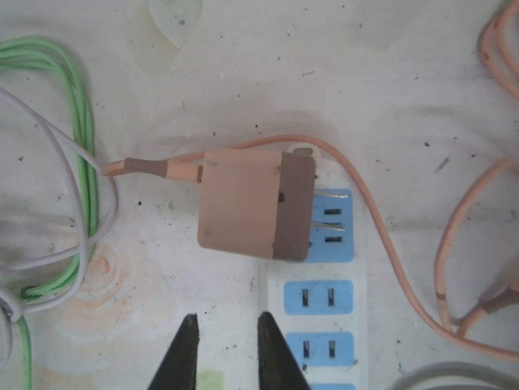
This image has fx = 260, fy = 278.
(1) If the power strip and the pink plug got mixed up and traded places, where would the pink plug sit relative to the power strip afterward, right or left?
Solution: right
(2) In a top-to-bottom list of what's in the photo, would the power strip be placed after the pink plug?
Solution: yes
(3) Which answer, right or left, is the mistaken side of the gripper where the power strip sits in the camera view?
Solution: left
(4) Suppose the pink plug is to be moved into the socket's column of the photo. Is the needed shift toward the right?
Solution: yes
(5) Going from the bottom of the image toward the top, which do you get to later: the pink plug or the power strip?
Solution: the pink plug
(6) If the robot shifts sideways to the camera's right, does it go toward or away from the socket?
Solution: toward
